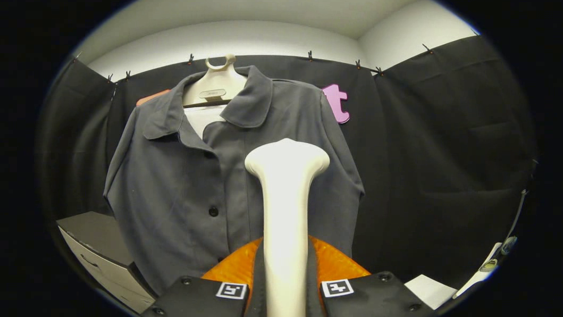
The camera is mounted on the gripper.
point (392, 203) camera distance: 96.2 cm
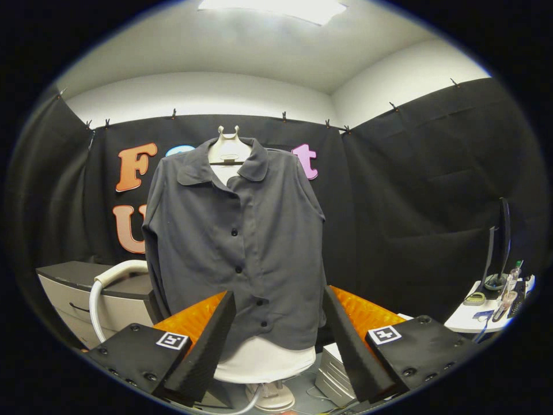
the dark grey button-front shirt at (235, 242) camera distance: 42.9 cm
